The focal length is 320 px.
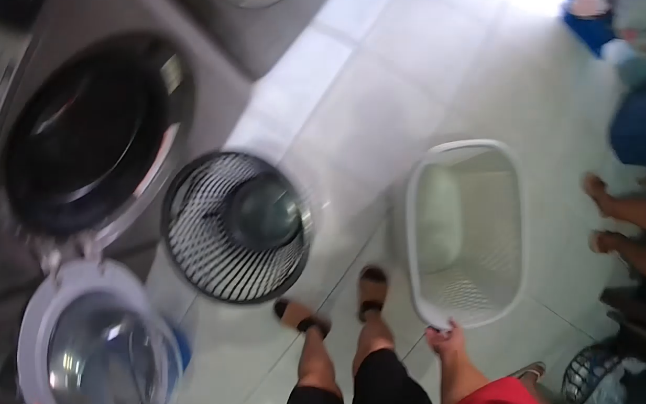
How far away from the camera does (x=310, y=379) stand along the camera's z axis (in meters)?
0.715

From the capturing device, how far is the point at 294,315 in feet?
3.595

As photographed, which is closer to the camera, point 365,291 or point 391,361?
point 391,361

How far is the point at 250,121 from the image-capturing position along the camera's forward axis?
1.083 metres

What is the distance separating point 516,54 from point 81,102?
1542 millimetres

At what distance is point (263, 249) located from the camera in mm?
1098

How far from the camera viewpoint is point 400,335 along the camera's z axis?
3.598 feet

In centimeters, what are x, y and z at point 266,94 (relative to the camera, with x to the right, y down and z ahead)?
(-19.9, -37.5, 107.6)

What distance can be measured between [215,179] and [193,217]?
0.131 meters

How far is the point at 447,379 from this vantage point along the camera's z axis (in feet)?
1.435

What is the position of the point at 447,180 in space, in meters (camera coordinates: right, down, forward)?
(0.420, -0.067, 1.028)

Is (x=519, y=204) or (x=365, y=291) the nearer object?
(x=519, y=204)

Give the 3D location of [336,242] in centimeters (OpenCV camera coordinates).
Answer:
(4.9, 14.4, 114.7)

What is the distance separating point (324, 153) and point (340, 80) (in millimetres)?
265

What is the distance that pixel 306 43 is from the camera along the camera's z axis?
1.047m

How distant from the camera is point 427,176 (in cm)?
102.0

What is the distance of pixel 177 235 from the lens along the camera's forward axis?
31.39 inches

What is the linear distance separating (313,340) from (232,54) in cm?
90.1

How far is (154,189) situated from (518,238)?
97.8cm

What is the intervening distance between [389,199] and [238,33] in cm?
72.6
